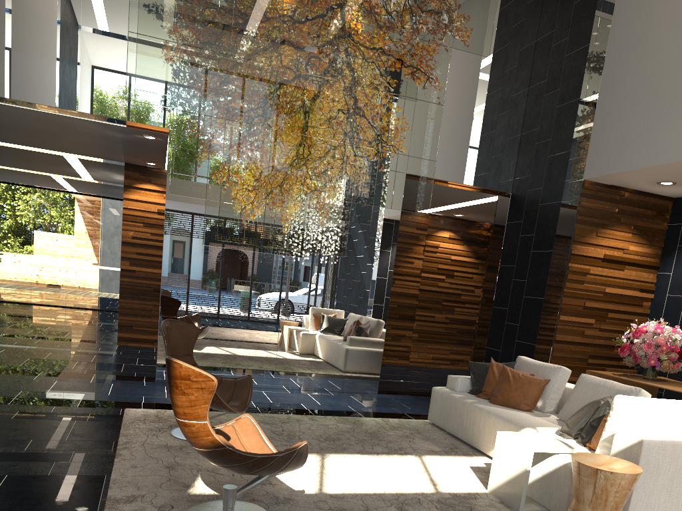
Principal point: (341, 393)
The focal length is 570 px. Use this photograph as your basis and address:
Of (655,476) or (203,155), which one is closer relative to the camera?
(655,476)

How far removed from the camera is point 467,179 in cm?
736

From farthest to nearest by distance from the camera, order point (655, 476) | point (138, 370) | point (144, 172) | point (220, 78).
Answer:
point (144, 172) > point (138, 370) > point (220, 78) > point (655, 476)

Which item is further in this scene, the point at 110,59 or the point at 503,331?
the point at 503,331

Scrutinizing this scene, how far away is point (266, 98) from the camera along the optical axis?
18.3ft

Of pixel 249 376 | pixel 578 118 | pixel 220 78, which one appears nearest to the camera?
pixel 249 376

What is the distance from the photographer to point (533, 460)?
407 cm

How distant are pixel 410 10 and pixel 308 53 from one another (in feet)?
3.88

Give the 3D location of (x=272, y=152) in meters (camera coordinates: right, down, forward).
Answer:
(-0.68, -2.40, 5.70)

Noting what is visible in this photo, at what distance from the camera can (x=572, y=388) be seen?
5236 millimetres

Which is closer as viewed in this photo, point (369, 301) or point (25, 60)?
point (25, 60)

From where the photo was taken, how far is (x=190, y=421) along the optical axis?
287 centimetres

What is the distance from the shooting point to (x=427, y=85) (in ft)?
19.8

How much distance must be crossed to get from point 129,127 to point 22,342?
3831 mm

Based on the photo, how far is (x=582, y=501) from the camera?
3.39 m

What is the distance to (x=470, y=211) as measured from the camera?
31.4ft

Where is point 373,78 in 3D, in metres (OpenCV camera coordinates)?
(0.34, -3.20, 5.85)

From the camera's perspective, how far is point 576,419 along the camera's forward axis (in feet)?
14.1

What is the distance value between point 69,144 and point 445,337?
22.7ft

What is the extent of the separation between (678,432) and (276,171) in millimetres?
4277

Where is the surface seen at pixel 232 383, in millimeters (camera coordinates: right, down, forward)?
(-924, -83, 4905)

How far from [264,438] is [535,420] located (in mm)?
2513

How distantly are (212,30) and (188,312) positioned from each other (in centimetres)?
284
